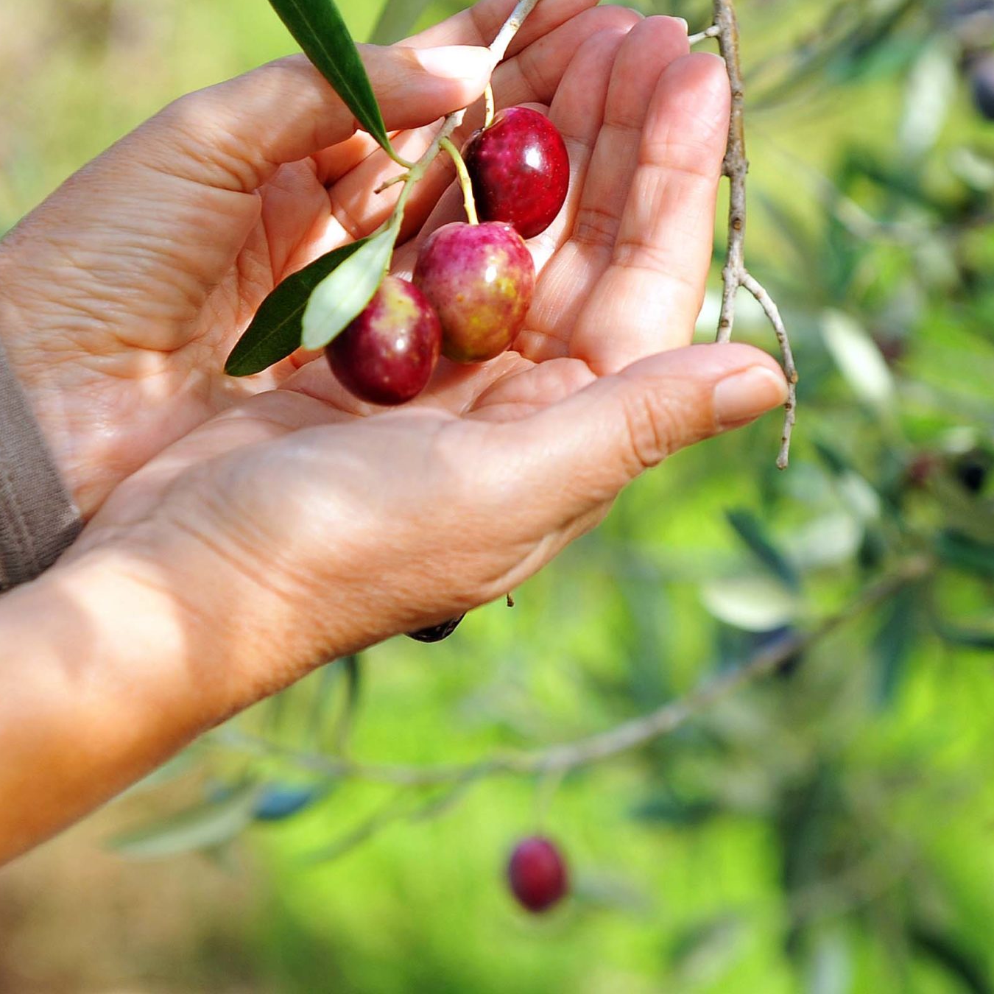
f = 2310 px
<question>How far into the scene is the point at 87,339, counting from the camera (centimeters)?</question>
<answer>48.0</answer>
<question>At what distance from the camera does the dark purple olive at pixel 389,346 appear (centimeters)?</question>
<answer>41.1</answer>
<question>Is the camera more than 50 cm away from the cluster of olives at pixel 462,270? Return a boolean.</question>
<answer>False</answer>
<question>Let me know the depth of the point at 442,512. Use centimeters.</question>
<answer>40.3</answer>
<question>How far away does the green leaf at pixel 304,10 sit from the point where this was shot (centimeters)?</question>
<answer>39.7</answer>
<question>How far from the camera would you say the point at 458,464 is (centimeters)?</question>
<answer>40.4</answer>
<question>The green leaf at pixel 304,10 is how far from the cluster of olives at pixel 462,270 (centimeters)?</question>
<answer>5.7</answer>
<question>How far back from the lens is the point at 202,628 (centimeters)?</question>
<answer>40.1</answer>
